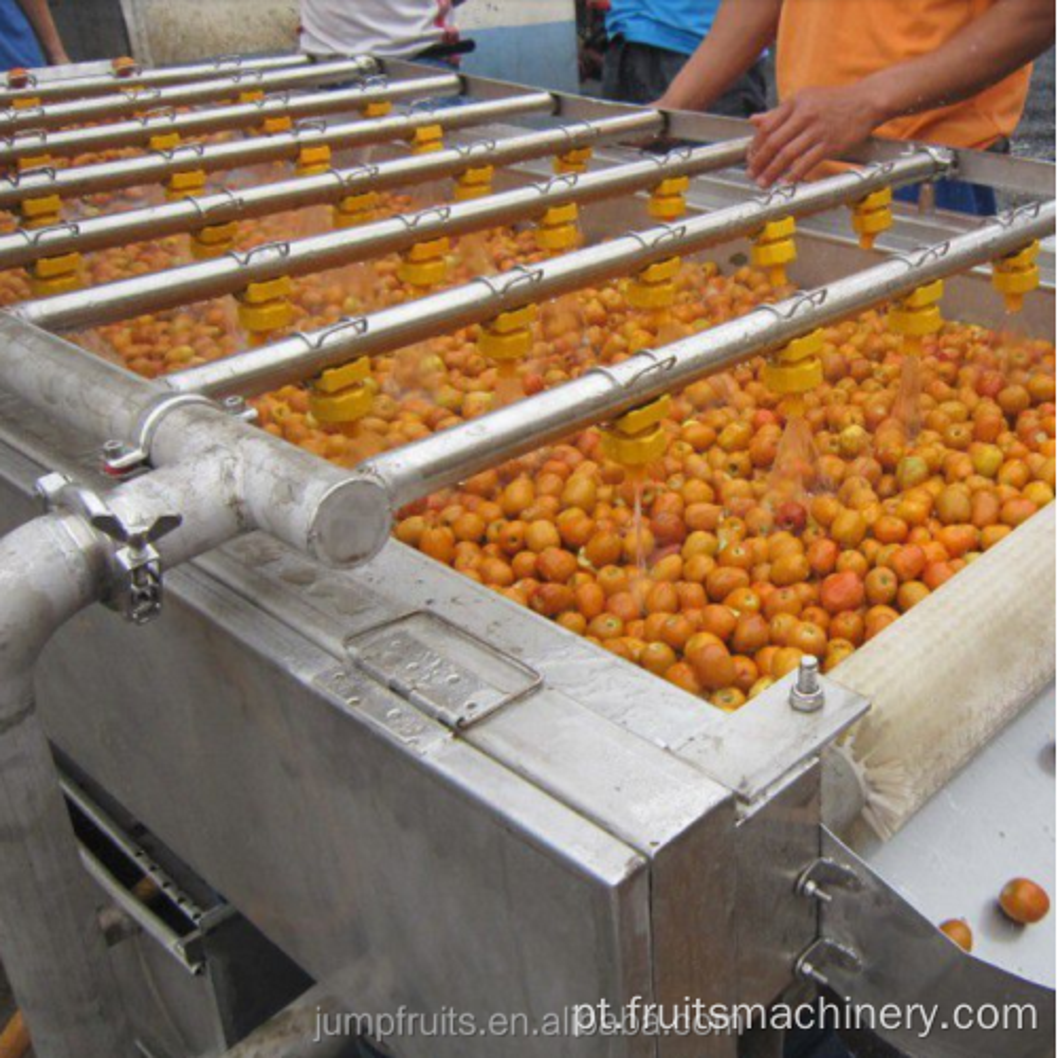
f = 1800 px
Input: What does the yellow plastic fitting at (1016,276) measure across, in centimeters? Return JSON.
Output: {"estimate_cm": 4.5}
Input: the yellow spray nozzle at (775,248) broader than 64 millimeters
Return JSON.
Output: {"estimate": false}
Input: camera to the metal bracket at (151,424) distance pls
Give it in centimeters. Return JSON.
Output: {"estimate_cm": 112.4}
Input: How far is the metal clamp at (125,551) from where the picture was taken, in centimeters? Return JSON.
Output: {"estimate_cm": 104.5}
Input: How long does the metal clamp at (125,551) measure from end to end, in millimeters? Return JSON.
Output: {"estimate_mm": 101}
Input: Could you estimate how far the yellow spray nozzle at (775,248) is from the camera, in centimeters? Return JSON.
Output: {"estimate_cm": 176.7}
